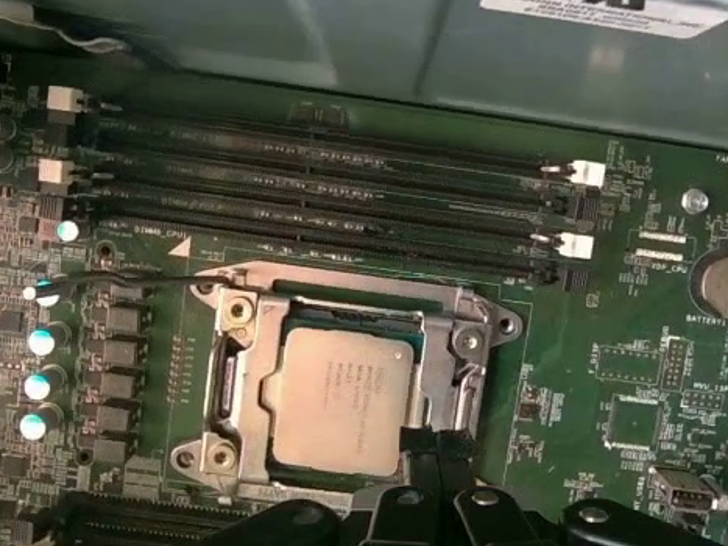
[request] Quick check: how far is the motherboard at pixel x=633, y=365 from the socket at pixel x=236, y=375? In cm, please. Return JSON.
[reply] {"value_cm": 12.6}
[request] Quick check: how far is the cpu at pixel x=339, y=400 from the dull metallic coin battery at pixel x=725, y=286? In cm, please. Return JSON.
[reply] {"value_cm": 12.5}
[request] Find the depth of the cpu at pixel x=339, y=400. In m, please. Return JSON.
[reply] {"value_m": 0.189}
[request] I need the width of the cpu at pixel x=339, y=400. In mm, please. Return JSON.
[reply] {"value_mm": 44}
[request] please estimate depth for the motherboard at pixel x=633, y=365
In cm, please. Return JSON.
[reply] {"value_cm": 19.8}
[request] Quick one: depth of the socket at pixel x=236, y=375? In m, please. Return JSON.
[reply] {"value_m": 0.190}
